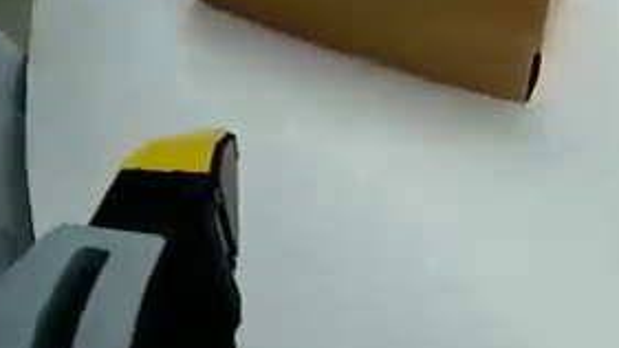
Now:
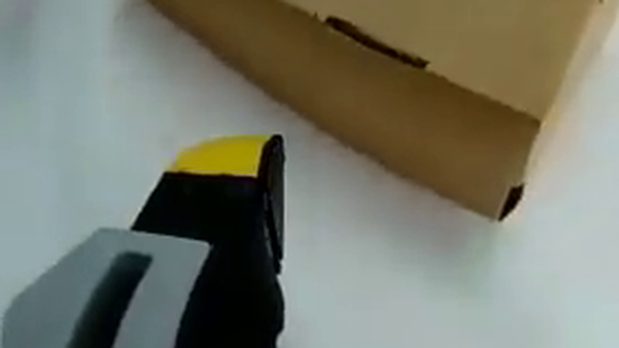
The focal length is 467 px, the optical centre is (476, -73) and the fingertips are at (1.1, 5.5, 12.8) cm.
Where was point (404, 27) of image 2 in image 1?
out of view
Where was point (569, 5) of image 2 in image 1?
out of view
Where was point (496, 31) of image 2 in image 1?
out of view
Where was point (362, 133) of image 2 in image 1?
[407, 57]
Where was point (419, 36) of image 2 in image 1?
out of view
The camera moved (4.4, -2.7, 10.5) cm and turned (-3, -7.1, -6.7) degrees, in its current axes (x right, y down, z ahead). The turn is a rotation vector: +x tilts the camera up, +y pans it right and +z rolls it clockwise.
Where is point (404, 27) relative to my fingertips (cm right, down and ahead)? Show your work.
Match in image 1: out of view, so can't triangulate
Depth by eye ~ 15.6 cm
Right of the camera = (x - centre x) * depth / focal length = (404 - 476) * 15.6 / 467 = -2.4 cm
Down from the camera = (y - centre y) * depth / focal length = (27 - (-73)) * 15.6 / 467 = 3.3 cm
Offset = (right, down, depth) - fingertips = (-2.4, 3.3, 15.6) - (1.1, 5.5, 12.8) = (-3.5, -2.2, 2.8) cm
Would closing now pinch that exact spot? no
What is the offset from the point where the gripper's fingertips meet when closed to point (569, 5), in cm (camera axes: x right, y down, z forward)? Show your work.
Match in image 1: out of view, so can't triangulate
Depth by eye ~ 17.3 cm
Right of the camera = (x - centre x) * depth / focal length = (569 - 476) * 17.3 / 467 = 3.4 cm
Down from the camera = (y - centre y) * depth / focal length = (5 - (-73)) * 17.3 / 467 = 2.9 cm
Offset = (right, down, depth) - fingertips = (3.4, 2.9, 17.3) - (1.1, 5.5, 12.8) = (2.3, -2.6, 4.5) cm
Would closing now pinch that exact spot? no
